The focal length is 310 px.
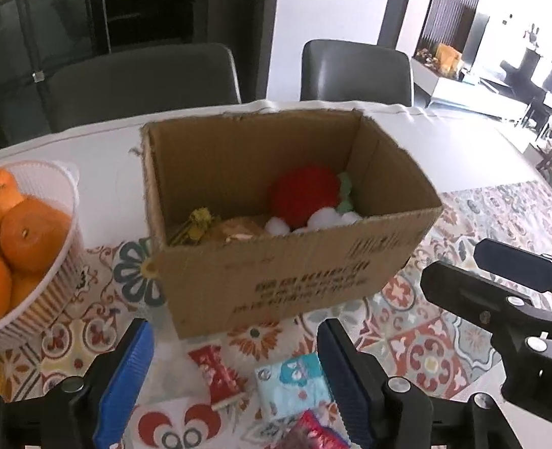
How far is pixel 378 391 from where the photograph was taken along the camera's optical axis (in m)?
0.073

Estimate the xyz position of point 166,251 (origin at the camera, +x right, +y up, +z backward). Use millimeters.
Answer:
(-61, -15, -167)

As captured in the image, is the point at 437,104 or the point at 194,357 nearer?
the point at 194,357

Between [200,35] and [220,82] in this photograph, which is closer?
[220,82]

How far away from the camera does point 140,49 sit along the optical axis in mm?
473

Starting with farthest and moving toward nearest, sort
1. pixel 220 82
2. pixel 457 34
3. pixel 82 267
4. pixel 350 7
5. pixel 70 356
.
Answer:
1. pixel 457 34
2. pixel 350 7
3. pixel 220 82
4. pixel 82 267
5. pixel 70 356

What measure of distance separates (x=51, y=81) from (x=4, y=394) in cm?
52.0

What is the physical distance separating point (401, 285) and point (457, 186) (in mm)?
295

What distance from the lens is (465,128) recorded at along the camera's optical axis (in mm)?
719

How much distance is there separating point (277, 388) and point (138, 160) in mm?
376

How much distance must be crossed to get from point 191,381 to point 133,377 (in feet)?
0.660

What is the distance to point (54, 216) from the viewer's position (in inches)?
9.16

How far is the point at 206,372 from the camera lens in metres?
0.250

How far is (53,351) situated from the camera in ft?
0.789

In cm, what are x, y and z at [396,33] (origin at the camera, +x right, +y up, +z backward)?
(123.5, 186.4, -247.6)

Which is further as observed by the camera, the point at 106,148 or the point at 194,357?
the point at 106,148

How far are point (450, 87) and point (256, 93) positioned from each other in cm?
189.4

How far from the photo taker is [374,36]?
53.92 inches

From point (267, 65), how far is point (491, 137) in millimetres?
1025

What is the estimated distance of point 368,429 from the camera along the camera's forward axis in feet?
0.207

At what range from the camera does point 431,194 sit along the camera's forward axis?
25.1 centimetres

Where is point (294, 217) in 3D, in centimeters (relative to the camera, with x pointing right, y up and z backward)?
(2.0, 0.8, -33.4)

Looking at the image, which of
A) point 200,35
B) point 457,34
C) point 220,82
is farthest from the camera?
point 457,34
